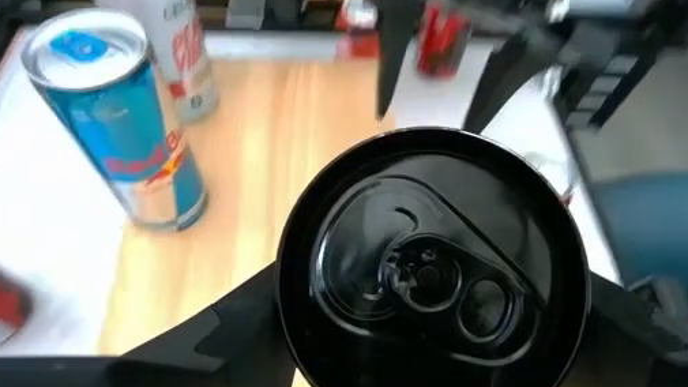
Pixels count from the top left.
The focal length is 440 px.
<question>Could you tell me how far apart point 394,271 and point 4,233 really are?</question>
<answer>504 mm.</answer>
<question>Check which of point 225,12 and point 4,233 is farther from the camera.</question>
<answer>Point 225,12.</answer>
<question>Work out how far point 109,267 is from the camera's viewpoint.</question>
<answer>437 mm.</answer>
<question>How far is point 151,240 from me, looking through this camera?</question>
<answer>292 mm.</answer>
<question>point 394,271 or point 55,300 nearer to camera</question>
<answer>Point 394,271.</answer>
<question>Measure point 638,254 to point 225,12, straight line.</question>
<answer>629 mm.</answer>
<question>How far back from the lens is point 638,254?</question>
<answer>494 mm.</answer>
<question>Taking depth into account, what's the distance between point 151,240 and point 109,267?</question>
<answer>182 mm.</answer>
